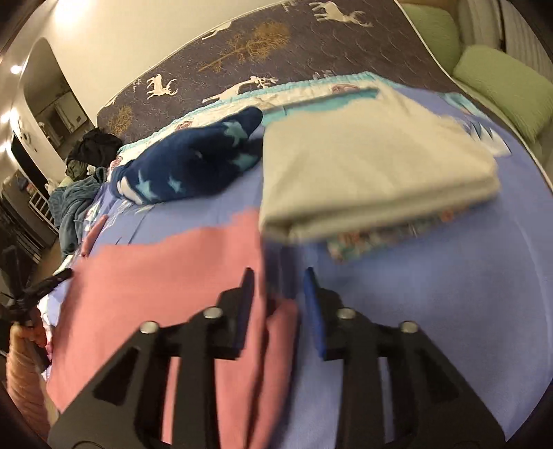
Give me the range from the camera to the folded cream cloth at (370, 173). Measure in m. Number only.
0.14
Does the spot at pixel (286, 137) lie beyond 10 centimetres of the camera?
yes
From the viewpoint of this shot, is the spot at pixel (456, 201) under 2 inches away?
no
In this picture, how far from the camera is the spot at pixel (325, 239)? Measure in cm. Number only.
16
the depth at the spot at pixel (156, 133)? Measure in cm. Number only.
77
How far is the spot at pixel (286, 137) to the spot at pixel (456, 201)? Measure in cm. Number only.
18
